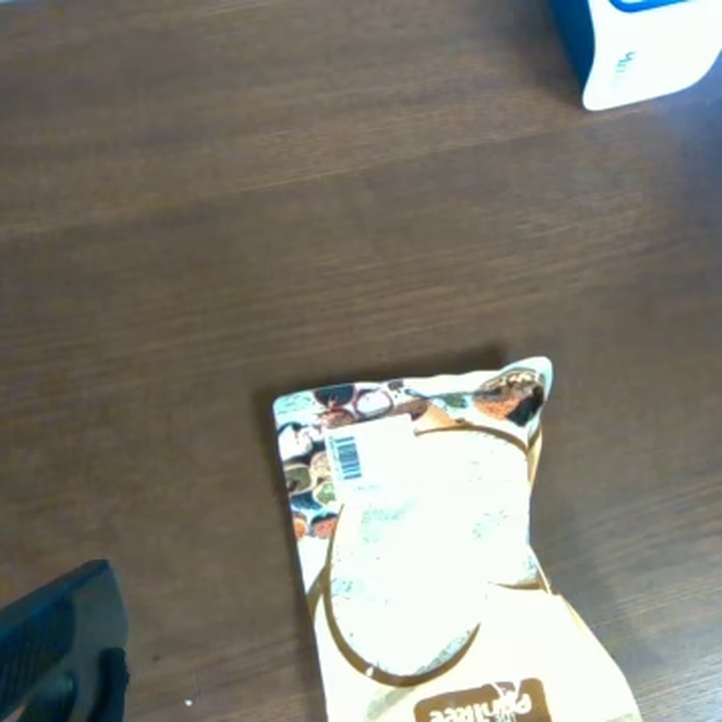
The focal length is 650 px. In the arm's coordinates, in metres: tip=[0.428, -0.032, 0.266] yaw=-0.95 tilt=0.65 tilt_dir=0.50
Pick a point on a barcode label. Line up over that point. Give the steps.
Barcode label: pixel (372, 444)
Going straight down, the gripper lands at: (404, 516)
Gap right in the image ≈ -0.019 m
Gap up in the image ≈ 0.039 m
Image right, in the arm's axes = (cos(yaw), sin(yaw)) = (cos(-0.95), sin(-0.95)) = (0.582, -0.813)
Image up, in the arm's axes = (-sin(yaw), cos(yaw)) = (0.813, 0.582)
Move = gap right × image right + gap up × image up = -0.019 × (0.582, -0.813) + 0.039 × (0.813, 0.582) = (0.021, 0.038) m
Target = tip + move = (0.428, -0.032) + (0.021, 0.038) = (0.449, 0.006) m
Distance to move = √(0.021² + 0.038²) = 0.043 m
Lined up before moving (within 0.02 m)? 0.043 ≥ 0.02, so no
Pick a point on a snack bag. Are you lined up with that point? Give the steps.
Snack bag: pixel (456, 642)
Going straight down, the gripper lands at: (404, 516)
Gap right in the image ≈ 0.028 m
Gap up in the image ≈ -0.064 m
Image right, in the arm's axes = (cos(yaw), sin(yaw)) = (cos(-0.95), sin(-0.95)) = (0.582, -0.813)
Image up, in the arm's axes = (-sin(yaw), cos(yaw)) = (0.813, 0.582)
Move = gap right × image right + gap up × image up = 0.028 × (0.582, -0.813) + (-0.064) × (0.813, 0.582) = (-0.036, -0.060) m
Target = tip + move = (0.428, -0.032) + (-0.036, -0.060) = (0.392, -0.092) m
Distance to move = √((-0.036)² + (-0.060)²) = 0.070 m
Lined up (within 0.02 m)? 0.070 ≥ 0.02, so no
